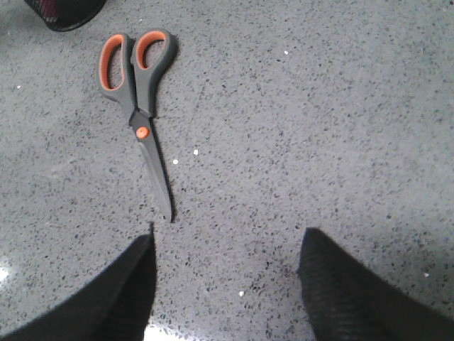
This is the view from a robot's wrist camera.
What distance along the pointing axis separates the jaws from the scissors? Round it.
20 cm.
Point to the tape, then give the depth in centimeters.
Not in frame.
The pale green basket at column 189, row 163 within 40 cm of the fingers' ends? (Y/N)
Not visible.
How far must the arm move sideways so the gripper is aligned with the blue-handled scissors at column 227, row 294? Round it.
No blue-handled scissors in view.
